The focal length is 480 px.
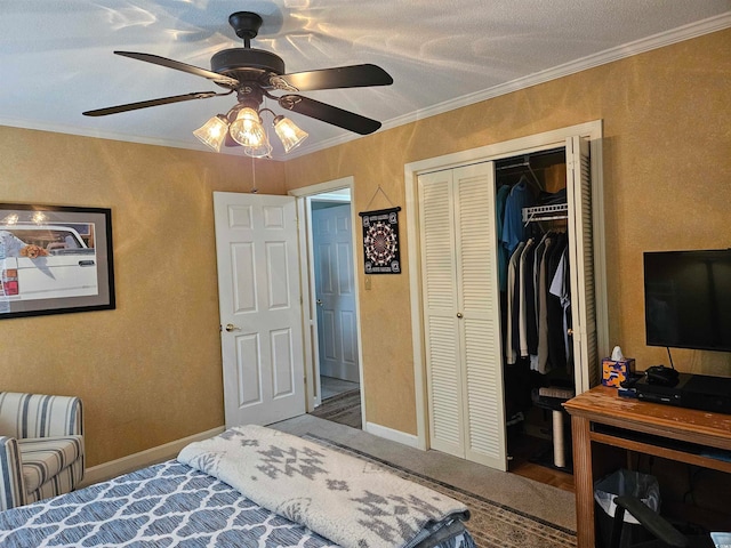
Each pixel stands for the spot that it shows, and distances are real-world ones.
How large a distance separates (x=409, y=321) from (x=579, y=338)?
4.40 ft

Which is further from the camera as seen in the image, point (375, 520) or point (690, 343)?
point (690, 343)

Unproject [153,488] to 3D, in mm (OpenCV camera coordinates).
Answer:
(-832, 841, 1893)

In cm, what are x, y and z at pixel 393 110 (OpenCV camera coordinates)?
(19, -113, 332)

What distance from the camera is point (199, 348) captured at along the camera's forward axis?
3898mm

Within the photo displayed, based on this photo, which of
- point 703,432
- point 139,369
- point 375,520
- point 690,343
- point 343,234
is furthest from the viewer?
point 343,234

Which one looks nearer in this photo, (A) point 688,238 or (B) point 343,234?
(A) point 688,238

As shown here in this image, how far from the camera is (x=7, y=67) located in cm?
232

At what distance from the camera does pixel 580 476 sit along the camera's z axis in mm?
2201

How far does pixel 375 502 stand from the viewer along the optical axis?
1.62 meters

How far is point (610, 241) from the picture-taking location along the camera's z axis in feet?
8.57

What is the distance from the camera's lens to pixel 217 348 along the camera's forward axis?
4012 millimetres

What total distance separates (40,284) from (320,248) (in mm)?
3278

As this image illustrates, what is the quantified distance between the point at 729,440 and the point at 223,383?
338cm

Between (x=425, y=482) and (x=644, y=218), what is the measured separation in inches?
78.6

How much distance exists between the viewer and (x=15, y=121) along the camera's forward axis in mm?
3072

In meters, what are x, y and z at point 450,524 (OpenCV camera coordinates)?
(0.29, 0.84, 1.62)

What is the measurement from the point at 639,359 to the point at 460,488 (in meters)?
1.28

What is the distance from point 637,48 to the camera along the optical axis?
2.45 m

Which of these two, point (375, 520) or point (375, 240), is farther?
point (375, 240)

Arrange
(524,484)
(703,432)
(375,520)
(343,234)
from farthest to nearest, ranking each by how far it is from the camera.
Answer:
1. (343,234)
2. (524,484)
3. (703,432)
4. (375,520)

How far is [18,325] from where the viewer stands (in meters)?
3.06

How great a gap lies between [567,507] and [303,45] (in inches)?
108
